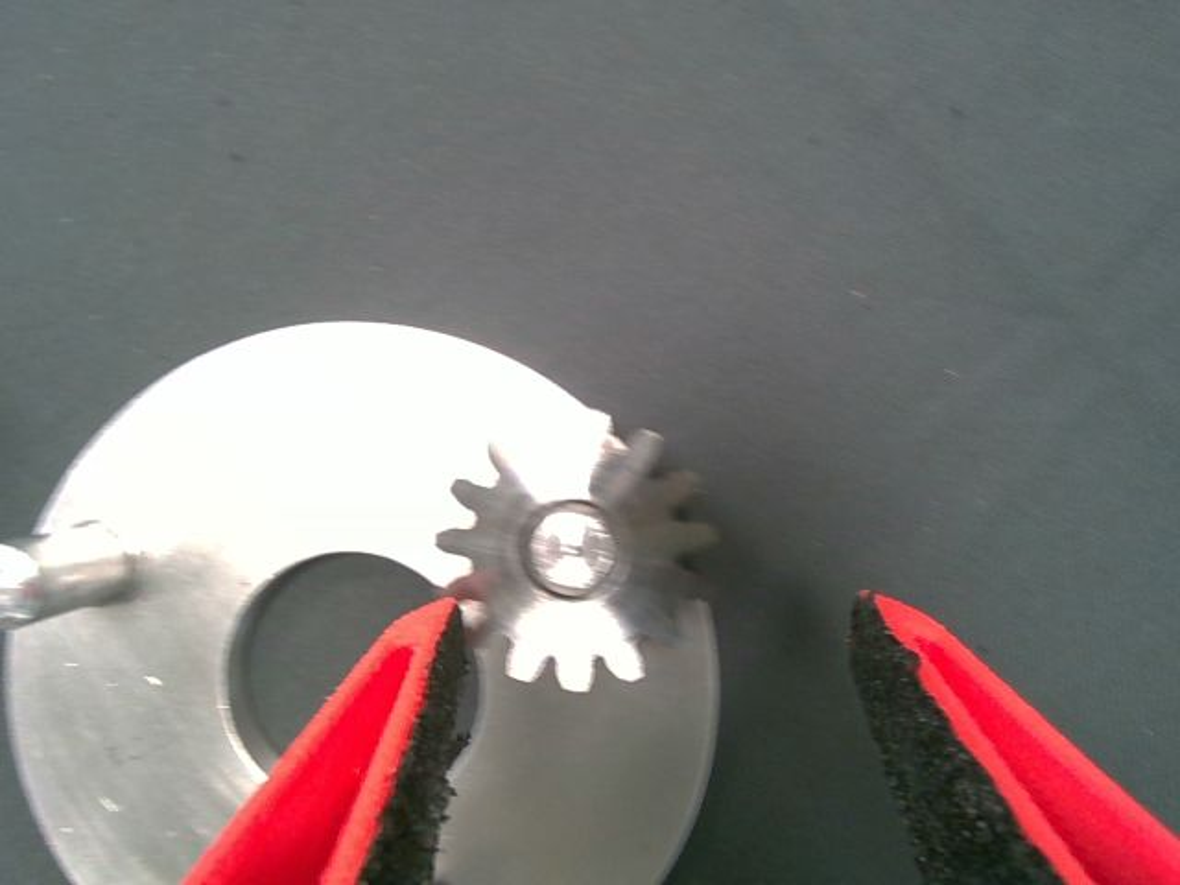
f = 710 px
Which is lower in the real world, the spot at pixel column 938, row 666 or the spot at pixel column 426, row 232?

the spot at pixel column 426, row 232

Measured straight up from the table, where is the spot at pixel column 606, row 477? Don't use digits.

four centimetres

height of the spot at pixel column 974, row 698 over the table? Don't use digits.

six centimetres

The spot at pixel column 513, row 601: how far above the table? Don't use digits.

four centimetres

